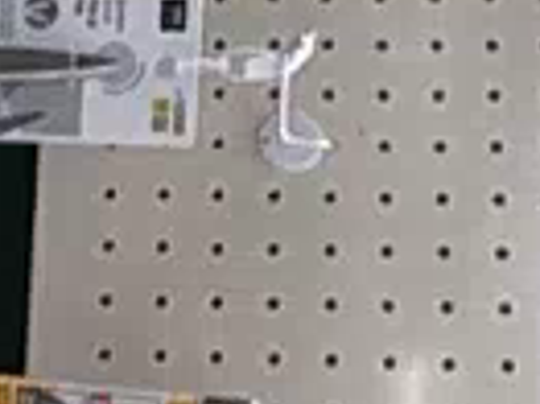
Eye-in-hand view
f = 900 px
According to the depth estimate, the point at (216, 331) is 18.2 inches from the camera.
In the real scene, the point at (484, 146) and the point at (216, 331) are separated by 6.8 inches, point to point.
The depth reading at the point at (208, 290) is 18.5 inches.
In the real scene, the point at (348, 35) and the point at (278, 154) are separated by 3.1 inches, point to point.
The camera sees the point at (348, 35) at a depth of 20.5 inches.
